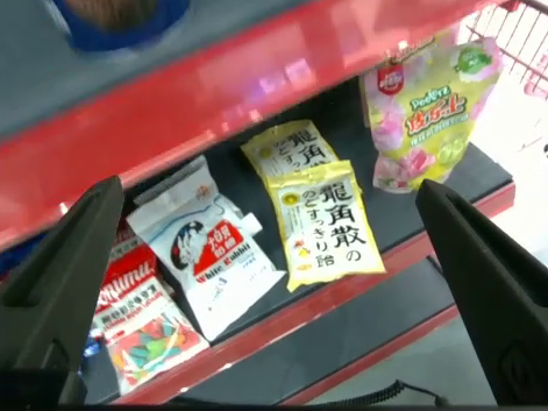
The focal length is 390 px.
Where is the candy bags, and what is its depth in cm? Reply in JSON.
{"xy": [331, 219], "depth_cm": 55.8}
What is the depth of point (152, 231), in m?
0.568
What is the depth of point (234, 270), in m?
0.535
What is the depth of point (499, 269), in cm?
8.8
